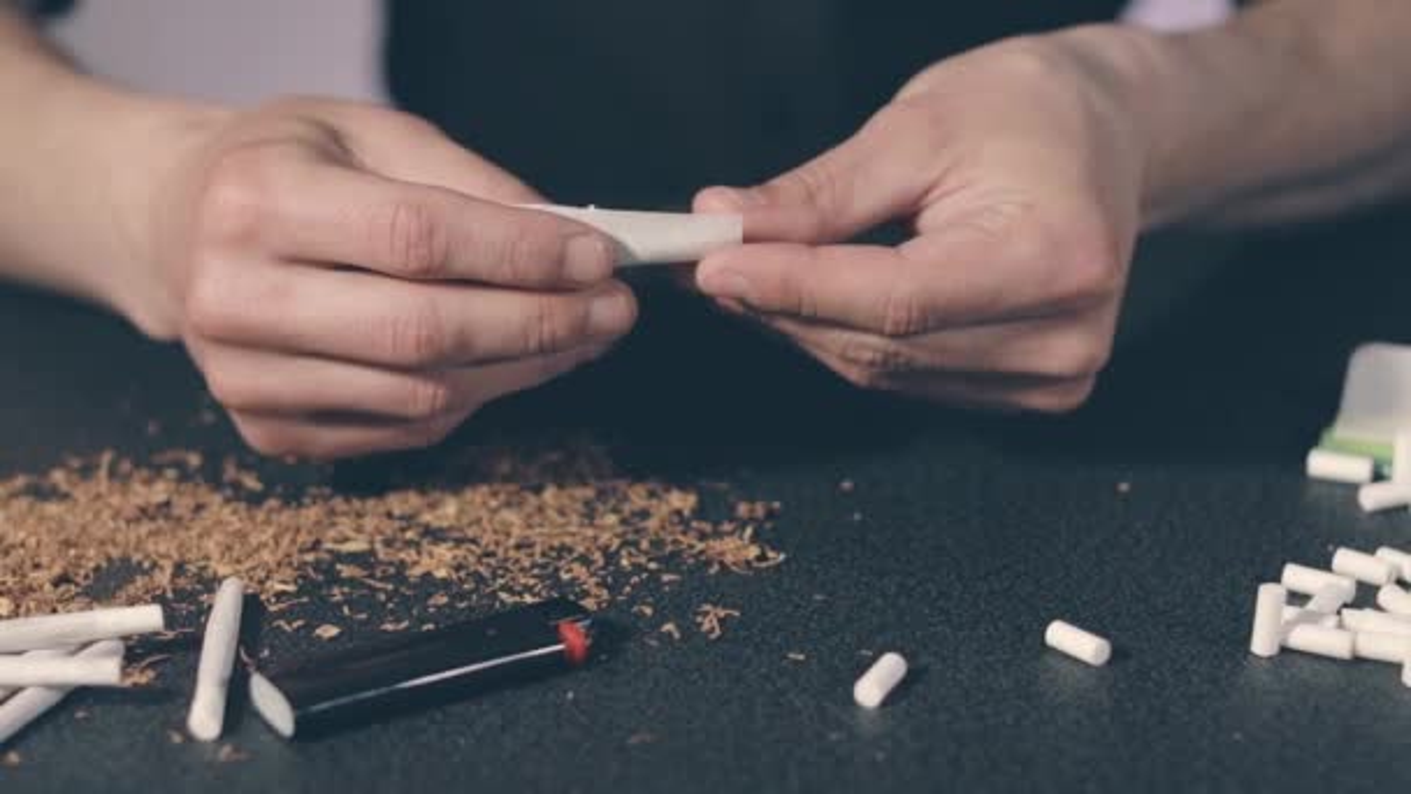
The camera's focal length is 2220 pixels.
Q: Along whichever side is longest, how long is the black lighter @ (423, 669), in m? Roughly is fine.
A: 0.07 metres.
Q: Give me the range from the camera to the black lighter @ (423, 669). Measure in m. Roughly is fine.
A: 0.46 metres.
